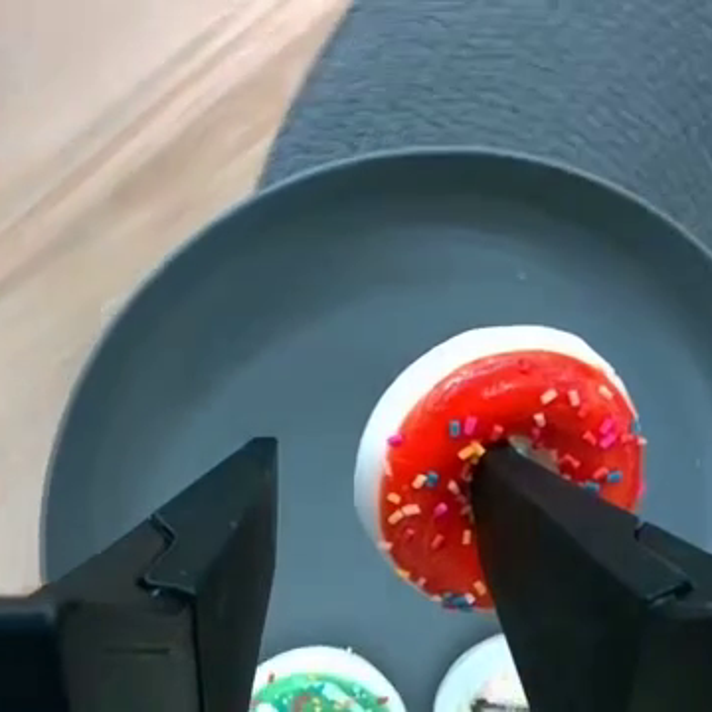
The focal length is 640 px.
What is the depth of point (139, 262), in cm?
16.6
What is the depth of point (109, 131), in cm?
16.3
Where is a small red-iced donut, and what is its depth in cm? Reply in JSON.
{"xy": [513, 384], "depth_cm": 9.6}
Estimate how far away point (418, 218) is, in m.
0.16
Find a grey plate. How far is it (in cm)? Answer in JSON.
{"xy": [404, 248], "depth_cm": 16.2}
